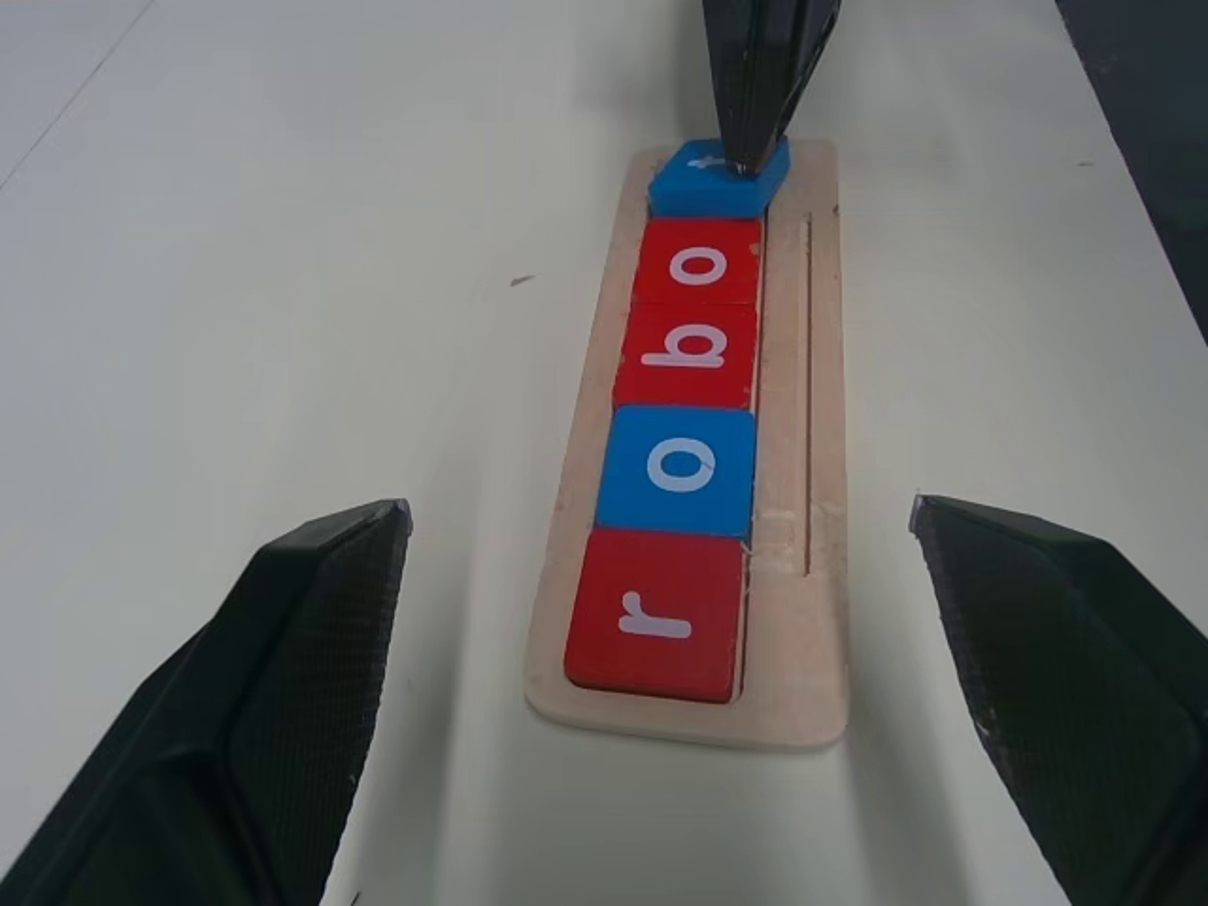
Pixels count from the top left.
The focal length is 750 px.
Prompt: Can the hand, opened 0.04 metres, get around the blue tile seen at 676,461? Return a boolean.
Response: True

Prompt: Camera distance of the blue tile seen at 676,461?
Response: 14.2 centimetres from the camera.

